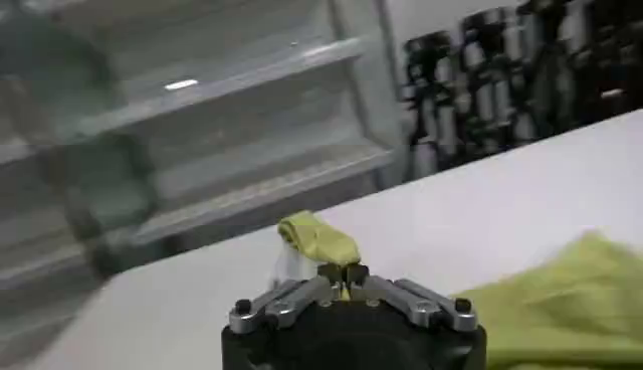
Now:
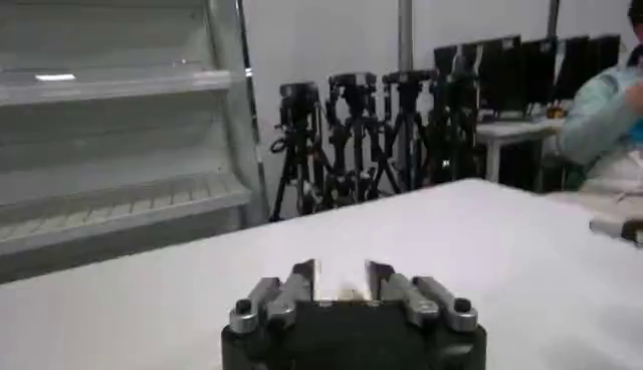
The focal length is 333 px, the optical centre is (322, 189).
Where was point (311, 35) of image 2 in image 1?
out of view
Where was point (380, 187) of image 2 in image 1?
[517, 134]
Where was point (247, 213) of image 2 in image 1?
[381, 175]
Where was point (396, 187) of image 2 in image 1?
[539, 131]
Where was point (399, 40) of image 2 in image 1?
out of view
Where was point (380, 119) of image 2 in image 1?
[515, 57]
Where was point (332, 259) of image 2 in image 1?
[532, 193]
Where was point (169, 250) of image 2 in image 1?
[358, 202]
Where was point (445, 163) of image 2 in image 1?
[606, 94]
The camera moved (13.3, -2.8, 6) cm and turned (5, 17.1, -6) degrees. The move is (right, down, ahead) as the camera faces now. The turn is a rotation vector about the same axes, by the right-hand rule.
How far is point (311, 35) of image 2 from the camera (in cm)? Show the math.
Match in image 1: out of view, so can't triangulate
Depth by eye ≈ 160.7 cm
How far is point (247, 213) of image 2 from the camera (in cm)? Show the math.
Match in image 1: (381, 175)
Lens distortion: small
Corrected for the turn = (381, 175) rotated by (-5, -17.1, 6) degrees = (281, 205)
Disparity in x = 281 - 247 = 34 px
Pixels from centre = 281 - 322 = -41 px
Depth = (focal length · move right - pixels from centre · move ahead) / disparity = (333 · 13.3 - (-41) · 6) / 34 = (4428.9 - (-246)) / 34 = 4674.9 / 34 = 137.5 cm
